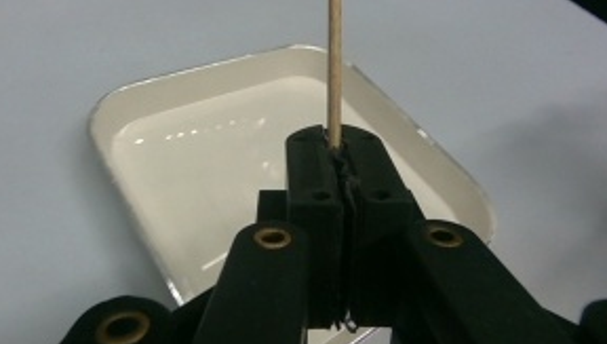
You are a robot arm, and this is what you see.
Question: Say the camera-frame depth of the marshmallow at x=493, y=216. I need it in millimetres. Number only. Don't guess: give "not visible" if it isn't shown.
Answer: not visible

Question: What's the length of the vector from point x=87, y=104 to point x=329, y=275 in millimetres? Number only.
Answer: 190

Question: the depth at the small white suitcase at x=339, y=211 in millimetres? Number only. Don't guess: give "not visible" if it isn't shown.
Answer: not visible

